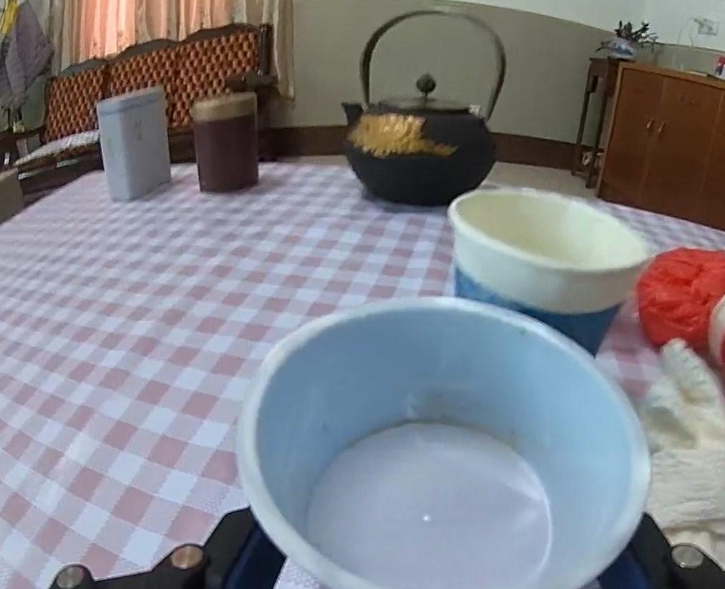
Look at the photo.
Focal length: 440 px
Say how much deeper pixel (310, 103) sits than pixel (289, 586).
227.0cm
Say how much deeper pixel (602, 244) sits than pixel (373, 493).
3.9cm
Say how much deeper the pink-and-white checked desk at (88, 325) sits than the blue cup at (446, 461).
12.5cm
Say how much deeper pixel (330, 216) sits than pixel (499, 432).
25.9cm
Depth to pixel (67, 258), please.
34.0cm
